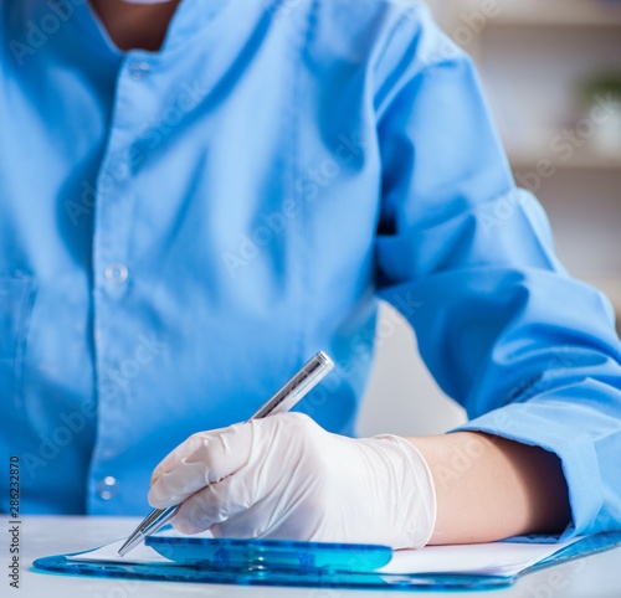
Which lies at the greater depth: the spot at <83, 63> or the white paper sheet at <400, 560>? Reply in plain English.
Out of the spot at <83, 63> and the white paper sheet at <400, 560>, the one further from the camera is the spot at <83, 63>.
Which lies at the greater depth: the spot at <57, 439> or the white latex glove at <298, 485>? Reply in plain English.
Out of the spot at <57, 439> and the white latex glove at <298, 485>, the one further from the camera is the spot at <57, 439>.
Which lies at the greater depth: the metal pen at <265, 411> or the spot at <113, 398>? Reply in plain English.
Out of the metal pen at <265, 411> and the spot at <113, 398>, the one further from the camera is the spot at <113, 398>.
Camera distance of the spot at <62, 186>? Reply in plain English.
The estimated depth of the spot at <62, 186> from the camera is 1185 mm.
